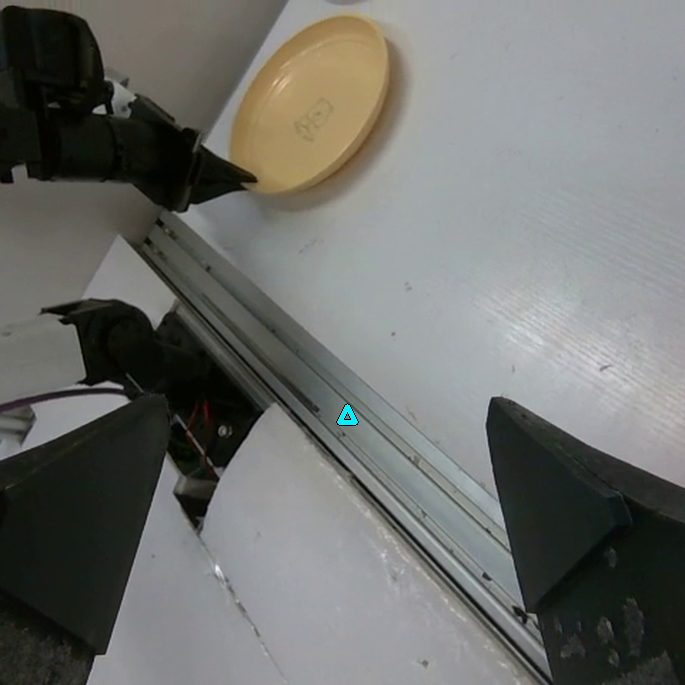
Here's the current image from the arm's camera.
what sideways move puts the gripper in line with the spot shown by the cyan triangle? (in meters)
right 0.005 m
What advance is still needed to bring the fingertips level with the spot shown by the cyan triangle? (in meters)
0.165 m
